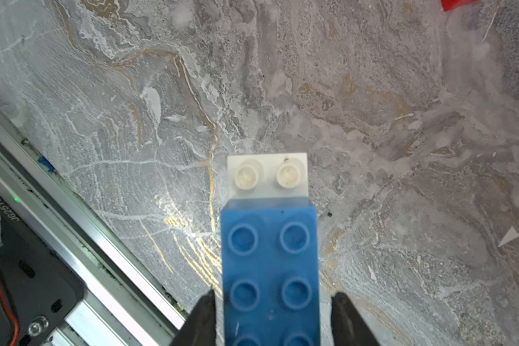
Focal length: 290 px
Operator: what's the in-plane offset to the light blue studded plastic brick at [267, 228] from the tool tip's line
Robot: 0.1 inches left; 1.1 inches up
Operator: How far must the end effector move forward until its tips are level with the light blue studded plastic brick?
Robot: 0.2 inches
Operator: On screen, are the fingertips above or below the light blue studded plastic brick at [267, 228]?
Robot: below
